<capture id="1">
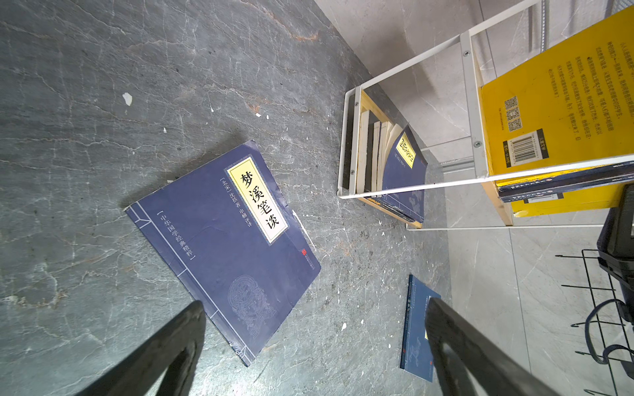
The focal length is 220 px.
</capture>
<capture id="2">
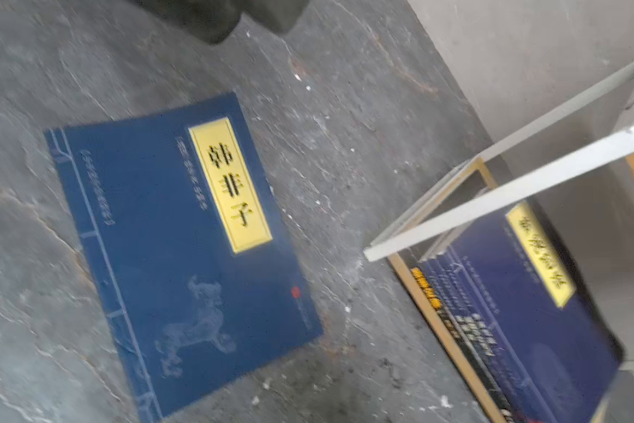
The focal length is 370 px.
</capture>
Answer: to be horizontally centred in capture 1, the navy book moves right.
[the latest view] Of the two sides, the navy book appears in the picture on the left.
